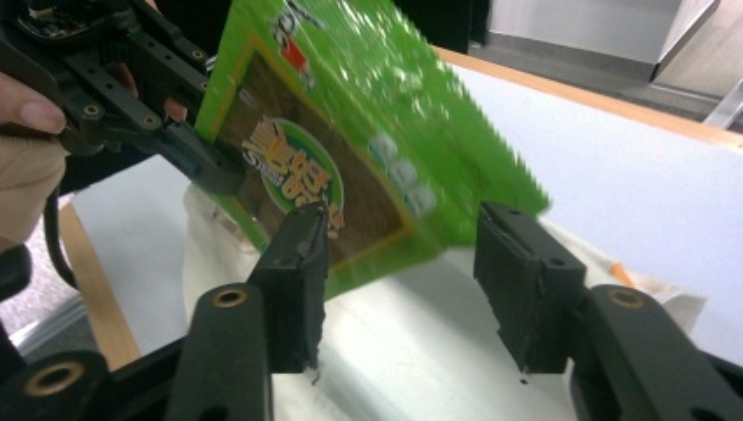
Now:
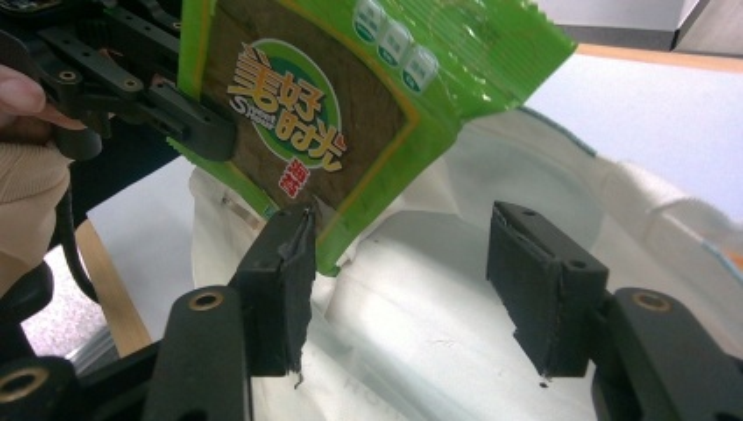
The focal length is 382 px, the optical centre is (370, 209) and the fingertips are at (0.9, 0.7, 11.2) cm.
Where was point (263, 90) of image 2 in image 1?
[276, 155]
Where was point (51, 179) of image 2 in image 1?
[48, 169]
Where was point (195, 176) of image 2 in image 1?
[190, 191]
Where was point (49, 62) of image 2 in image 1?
[76, 96]
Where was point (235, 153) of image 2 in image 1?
[240, 191]
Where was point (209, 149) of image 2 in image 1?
[216, 186]
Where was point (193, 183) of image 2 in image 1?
[188, 198]
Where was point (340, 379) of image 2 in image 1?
[310, 395]
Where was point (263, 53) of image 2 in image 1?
[281, 129]
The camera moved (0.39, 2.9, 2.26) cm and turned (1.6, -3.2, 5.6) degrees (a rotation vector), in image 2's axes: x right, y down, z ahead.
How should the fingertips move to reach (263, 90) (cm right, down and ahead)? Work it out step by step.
Same point in image 1: (276, 155)
Lens distortion: small
With the camera's turn undone = (276, 155) rotated by (-1.6, 3.2, -5.6) degrees = (294, 175)
Parallax in y = 175 − 90 = 85 px
Pixels from centre = 175 − 209 = -34 px
Depth = (focal length × move down − pixels from centre × move ahead) ÷ parallax = (382 × 2.9 − (-34) × 2.26) ÷ 85 = (1107.8 − (-76.84)) ÷ 85 = 1184.64 ÷ 85 = 13.9 cm
Right of the camera = (x − centre x) × depth ÷ focal length = (263 − 370) × 13.9 ÷ 382 = -3.9 cm
Down from the camera = (y − centre y) × depth ÷ focal length = (90 − 209) × 13.9 ÷ 382 = -4.3 cm
Offset = (right, down, depth) − fingertips = (-3.9, -4.3, 13.9) − (0.9, 0.7, 11.2) = (-4.8, -5.0, 2.7) cm
Between the fingers? no
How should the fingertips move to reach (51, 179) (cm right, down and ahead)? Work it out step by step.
Same point in image 1: (48, 169)
Lens distortion: small
With the camera's turn undone = (48, 169) rotated by (-1.6, 3.2, -5.6) degrees = (82, 210)
Parallax in x = 82 − 51 = 31 px
Pixels from centre = 82 − 370 = -288 px
Depth = (focal length × move right − pixels from centre × move ahead) ÷ parallax = (382 × 0.39 − (-288) × 2.26) ÷ 31 = (148.98 − (-650.88)) ÷ 31 = 799.86 ÷ 31 = 25.8 cm
Right of the camera ≈ -21.8 cm
Down from the camera ≈ -2.1 cm
Offset = (right, down, depth) − fingertips = (-21.8, -2.1, 25.8) − (0.9, 0.7, 11.2) = (-22.7, -2.8, 14.6) cm
Between the fingers? no
